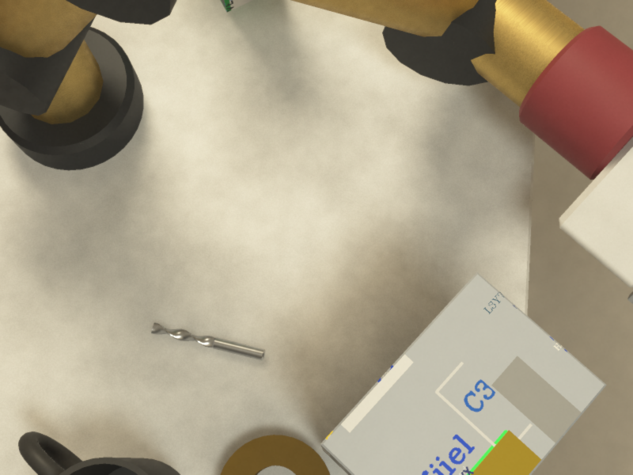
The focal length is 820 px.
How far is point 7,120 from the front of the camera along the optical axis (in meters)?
0.503

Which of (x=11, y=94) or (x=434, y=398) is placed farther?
(x=11, y=94)

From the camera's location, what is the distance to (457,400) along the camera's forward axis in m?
0.318

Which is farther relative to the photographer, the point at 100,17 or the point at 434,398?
the point at 100,17

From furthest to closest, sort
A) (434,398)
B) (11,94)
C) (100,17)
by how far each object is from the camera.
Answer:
(100,17) > (11,94) > (434,398)

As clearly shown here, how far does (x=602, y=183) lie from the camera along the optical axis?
1.374 ft

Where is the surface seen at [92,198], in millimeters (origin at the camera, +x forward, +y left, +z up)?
(526, 144, 25)

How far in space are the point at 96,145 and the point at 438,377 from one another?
28.1cm

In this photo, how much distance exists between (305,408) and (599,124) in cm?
23.1

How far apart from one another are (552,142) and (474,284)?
144 mm

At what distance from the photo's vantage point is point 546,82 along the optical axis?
0.421 m

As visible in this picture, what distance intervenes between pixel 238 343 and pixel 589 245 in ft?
0.689

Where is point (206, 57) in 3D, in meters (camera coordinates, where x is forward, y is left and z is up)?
(0.551, 0.074, 0.121)

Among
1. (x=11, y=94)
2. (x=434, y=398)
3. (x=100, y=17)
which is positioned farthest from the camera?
(x=100, y=17)

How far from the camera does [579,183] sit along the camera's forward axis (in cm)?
133.6

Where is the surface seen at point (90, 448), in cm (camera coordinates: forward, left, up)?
(48.5, 13.3, -12.5)

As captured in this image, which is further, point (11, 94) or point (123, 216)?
point (123, 216)

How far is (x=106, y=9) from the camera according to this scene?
0.931 feet

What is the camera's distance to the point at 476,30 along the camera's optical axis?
430mm

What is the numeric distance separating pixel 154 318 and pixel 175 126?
0.127 m

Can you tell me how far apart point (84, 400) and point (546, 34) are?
0.336 meters

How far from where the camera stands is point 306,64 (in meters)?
0.549

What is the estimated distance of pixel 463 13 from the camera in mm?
428
